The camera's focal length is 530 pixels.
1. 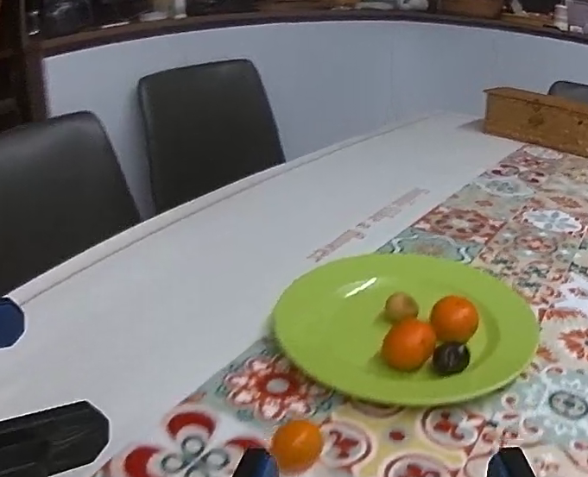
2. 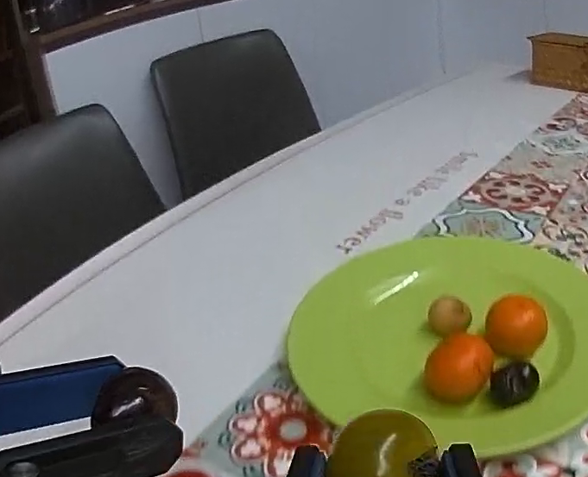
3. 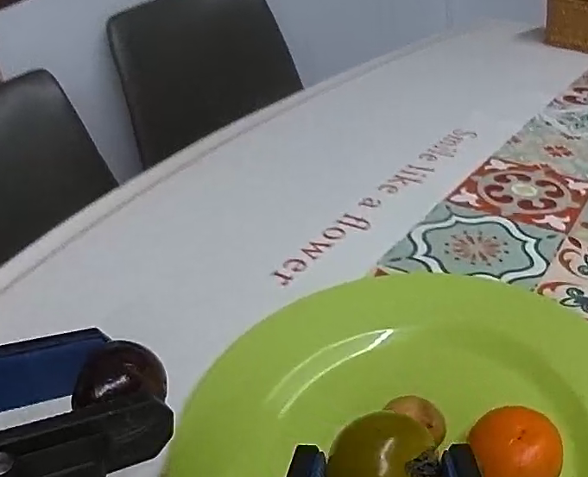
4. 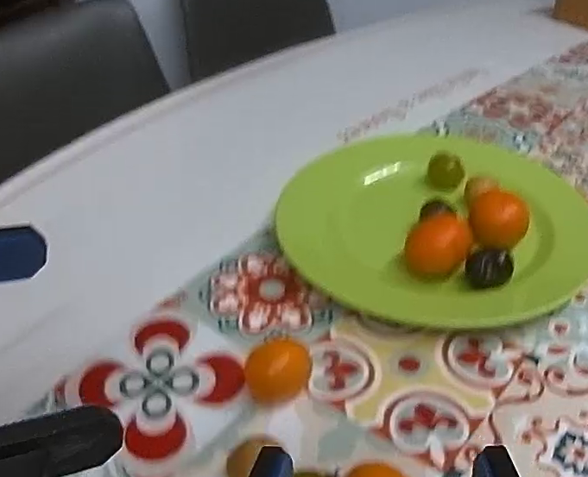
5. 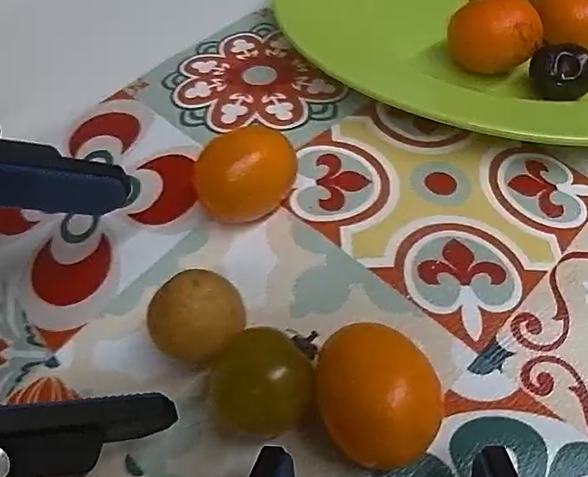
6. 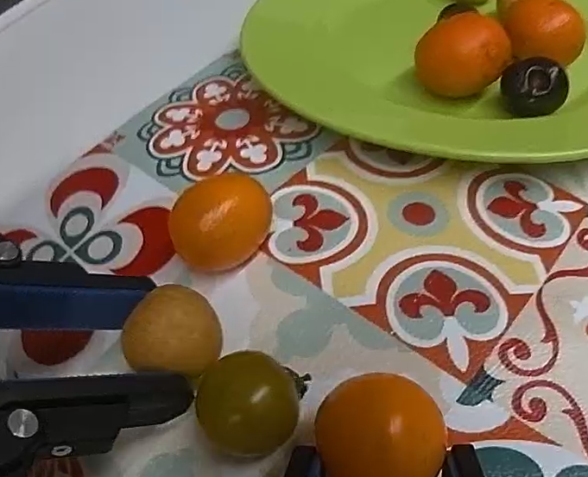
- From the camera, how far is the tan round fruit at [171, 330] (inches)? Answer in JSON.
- {"answer_in": 5.3}
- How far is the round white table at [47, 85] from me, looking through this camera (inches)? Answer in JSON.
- {"answer_in": 11.7}
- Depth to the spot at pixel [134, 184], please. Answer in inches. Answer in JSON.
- {"answer_in": 8.6}
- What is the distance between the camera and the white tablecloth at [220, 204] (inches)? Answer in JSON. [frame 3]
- {"answer_in": 17.6}
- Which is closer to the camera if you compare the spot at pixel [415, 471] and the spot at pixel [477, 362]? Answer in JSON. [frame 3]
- {"answer": "spot at pixel [415, 471]"}
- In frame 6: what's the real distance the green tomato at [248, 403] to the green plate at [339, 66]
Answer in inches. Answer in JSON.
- {"answer_in": 6.7}
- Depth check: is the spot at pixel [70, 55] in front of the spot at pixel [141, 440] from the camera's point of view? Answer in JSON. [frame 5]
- {"answer": false}
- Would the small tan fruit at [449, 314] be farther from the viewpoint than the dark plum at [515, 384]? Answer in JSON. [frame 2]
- {"answer": true}
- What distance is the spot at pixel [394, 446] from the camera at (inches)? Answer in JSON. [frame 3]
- {"answer_in": 4.4}
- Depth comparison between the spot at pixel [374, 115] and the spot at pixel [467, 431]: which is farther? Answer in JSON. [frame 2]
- {"answer": "spot at pixel [374, 115]"}
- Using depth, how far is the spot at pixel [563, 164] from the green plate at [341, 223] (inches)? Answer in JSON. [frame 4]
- {"answer_in": 8.7}
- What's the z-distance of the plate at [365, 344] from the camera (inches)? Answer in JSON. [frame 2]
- {"answer_in": 13.6}
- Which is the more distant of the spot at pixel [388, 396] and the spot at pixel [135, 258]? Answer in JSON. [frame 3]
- {"answer": "spot at pixel [135, 258]"}
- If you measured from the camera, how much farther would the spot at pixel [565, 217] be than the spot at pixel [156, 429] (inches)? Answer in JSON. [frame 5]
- {"answer_in": 1.8}
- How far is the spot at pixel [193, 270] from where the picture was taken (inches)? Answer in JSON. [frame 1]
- {"answer_in": 22.2}
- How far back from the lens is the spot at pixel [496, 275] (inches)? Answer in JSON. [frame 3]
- {"answer_in": 12.3}
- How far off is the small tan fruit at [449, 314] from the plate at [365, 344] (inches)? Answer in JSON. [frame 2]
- {"answer_in": 2.3}
